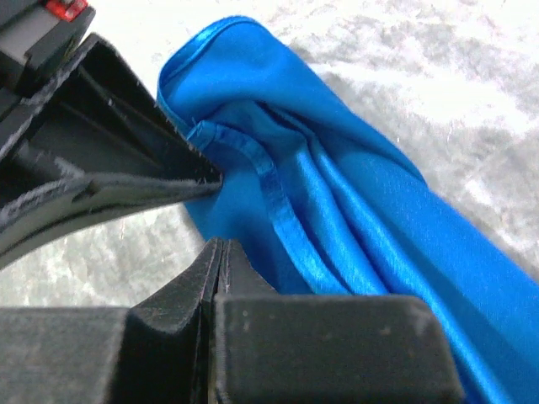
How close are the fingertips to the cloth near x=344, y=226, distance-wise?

48mm.

